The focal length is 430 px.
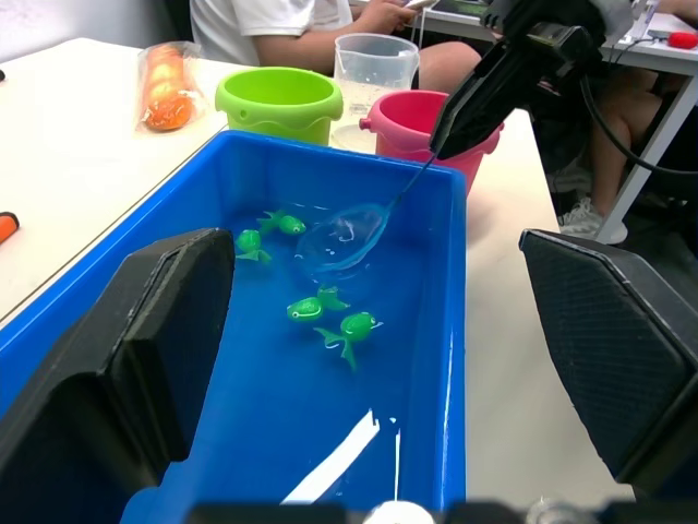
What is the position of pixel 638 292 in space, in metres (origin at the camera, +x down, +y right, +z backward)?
(0.005, 0.044, -0.064)

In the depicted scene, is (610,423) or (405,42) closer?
(610,423)

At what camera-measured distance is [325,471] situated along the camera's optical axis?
0.198 meters

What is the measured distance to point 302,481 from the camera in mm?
194

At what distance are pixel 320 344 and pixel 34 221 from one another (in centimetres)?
27.3

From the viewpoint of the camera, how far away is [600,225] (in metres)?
1.457

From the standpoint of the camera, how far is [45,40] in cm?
68.1

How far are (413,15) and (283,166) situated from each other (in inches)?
32.25

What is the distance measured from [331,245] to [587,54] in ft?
0.648

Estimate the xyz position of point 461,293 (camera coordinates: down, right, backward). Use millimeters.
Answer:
(17, 57, -213)

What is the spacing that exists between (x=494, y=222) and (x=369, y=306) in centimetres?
18.9

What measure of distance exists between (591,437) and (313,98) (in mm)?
398

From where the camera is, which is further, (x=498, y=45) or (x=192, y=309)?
(x=498, y=45)

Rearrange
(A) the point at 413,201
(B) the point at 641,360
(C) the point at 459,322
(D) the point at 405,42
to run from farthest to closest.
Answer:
(D) the point at 405,42 → (A) the point at 413,201 → (C) the point at 459,322 → (B) the point at 641,360

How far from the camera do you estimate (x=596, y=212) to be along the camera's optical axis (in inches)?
58.86

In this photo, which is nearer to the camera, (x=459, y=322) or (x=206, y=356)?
(x=206, y=356)

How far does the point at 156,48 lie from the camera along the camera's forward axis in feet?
2.053

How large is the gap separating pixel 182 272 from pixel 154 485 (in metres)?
0.034

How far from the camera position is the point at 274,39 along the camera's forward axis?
85.7 centimetres

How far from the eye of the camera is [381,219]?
317 mm

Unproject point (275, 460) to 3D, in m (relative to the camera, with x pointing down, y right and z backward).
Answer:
(0.094, -0.034, -0.200)

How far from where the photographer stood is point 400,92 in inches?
15.38

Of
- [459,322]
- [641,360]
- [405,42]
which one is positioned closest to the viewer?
[641,360]
